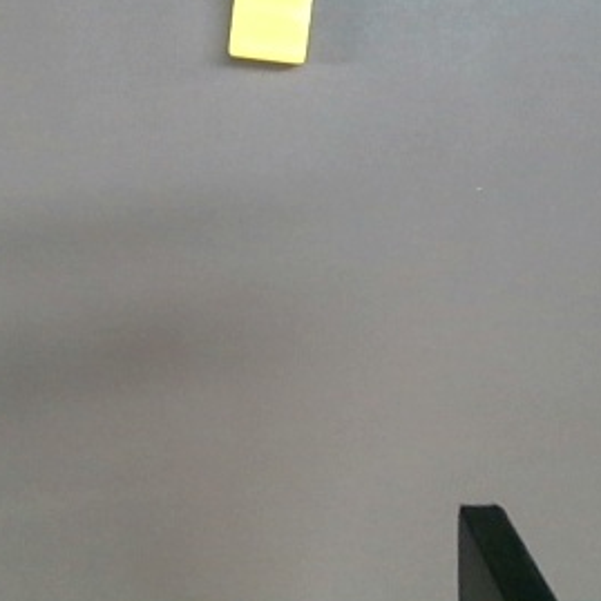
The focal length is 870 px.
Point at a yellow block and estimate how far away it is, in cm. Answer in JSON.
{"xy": [269, 10], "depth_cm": 55.2}
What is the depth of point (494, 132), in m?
0.604
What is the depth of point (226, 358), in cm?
63.1
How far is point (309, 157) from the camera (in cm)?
60.8
